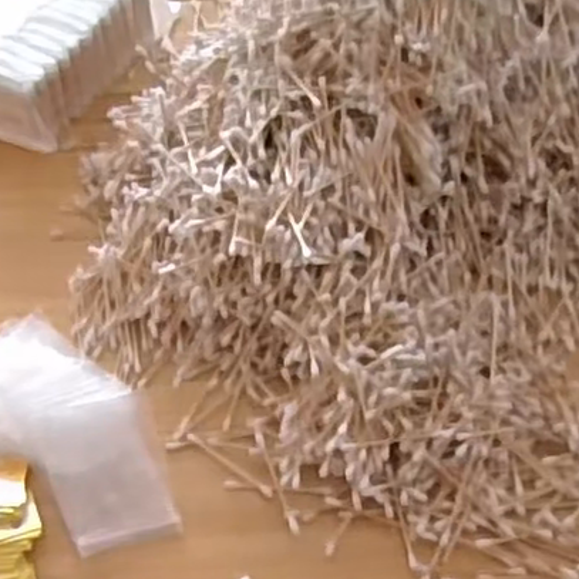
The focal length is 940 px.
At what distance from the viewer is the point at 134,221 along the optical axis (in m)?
0.663

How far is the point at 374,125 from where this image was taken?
2.165ft

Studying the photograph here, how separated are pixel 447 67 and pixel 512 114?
0.225 ft

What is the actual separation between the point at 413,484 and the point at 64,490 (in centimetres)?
21.2

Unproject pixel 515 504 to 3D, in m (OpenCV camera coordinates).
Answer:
(0.133, 0.129, 0.582)

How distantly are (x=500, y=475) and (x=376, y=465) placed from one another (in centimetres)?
7.7

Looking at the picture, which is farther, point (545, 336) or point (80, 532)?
point (545, 336)

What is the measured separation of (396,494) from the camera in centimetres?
57.9

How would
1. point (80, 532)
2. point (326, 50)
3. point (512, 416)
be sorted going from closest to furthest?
point (80, 532) < point (512, 416) < point (326, 50)

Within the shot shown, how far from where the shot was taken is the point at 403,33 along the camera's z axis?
666 millimetres

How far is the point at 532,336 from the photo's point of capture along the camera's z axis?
2.122 ft

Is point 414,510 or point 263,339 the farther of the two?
point 263,339

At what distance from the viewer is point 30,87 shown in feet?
2.323

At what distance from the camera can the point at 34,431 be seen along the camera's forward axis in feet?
1.881

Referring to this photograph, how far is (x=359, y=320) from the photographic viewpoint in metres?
0.608

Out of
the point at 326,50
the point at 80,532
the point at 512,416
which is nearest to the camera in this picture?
the point at 80,532

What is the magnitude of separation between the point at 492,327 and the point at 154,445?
238 millimetres

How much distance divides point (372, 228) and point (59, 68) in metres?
0.288

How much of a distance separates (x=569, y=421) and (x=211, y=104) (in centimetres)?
32.8

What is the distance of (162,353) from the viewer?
2.095 ft

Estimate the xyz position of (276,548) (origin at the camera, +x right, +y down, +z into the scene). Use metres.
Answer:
(-0.008, 0.155, 0.564)

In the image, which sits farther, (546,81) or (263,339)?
(546,81)

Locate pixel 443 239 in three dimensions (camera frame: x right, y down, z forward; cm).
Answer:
(10.8, -3.5, 69.0)
